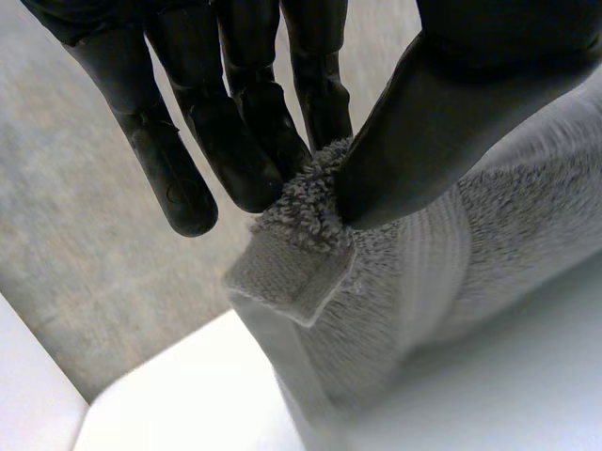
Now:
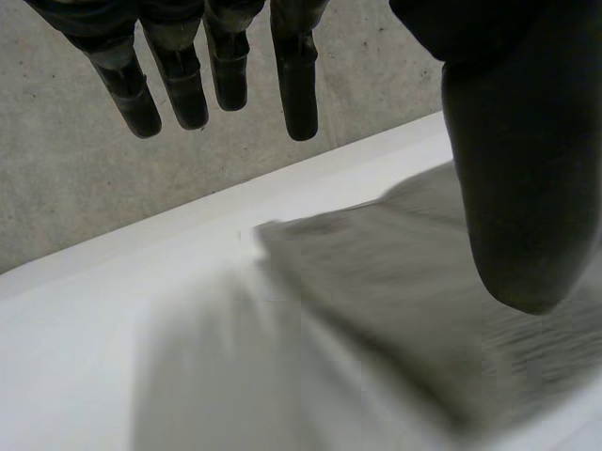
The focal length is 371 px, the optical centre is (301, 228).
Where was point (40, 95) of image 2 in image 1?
[119, 232]
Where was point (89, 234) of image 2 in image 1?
[169, 341]
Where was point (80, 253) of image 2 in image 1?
[166, 362]
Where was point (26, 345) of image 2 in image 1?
out of view
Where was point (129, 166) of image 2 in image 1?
[196, 276]
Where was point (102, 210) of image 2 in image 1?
[177, 319]
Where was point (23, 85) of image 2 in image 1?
[106, 227]
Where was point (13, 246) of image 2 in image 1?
[108, 364]
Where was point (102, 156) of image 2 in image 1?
[172, 272]
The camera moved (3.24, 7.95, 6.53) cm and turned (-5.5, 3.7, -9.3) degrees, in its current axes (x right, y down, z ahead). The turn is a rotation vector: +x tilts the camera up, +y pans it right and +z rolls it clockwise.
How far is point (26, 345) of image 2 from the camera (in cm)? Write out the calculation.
Match in image 1: out of view, so can't triangulate
Depth by eye ≈ 32.1 cm
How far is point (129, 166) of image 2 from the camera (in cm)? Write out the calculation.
Match in image 1: (196, 276)
Lens distortion: small
With the camera's turn undone = (196, 276) rotated by (5.5, -3.7, 9.3) degrees = (167, 221)
Shift in y = 221 - 166 = 55 px
Pixels from centre = 221 - 228 = -7 px
Depth = (focal length × move down - pixels from centre × move ahead) / shift = (371 × 7.95 - (-7) × 6.53) / 55 = (2949.45 - (-45.71)) / 55 = 2995.16 / 55 = 54.5 cm
